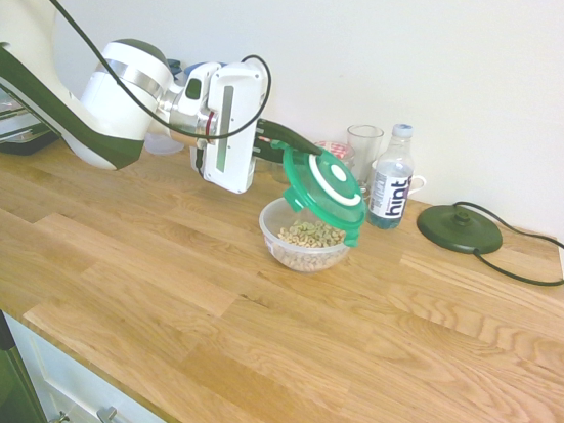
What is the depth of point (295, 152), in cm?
58.4
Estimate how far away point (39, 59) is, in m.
0.38
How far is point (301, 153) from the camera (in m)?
0.58
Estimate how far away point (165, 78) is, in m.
0.56
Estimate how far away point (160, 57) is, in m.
0.55
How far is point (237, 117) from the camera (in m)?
0.58
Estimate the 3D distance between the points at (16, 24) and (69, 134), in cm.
14.9
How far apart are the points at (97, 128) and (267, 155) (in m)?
0.24
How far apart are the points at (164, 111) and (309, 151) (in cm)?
22.2
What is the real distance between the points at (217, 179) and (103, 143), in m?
0.20
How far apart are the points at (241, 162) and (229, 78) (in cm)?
13.0
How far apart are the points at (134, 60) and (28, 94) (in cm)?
15.9
